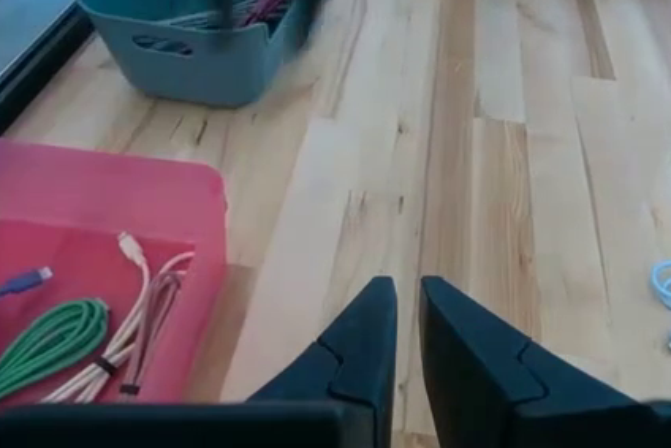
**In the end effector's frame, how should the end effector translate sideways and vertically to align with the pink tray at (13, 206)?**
left by 24 centimetres, down by 5 centimetres

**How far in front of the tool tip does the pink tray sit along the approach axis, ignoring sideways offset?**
21 centimetres

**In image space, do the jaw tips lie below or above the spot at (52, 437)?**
above

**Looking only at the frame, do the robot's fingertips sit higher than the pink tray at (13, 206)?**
no

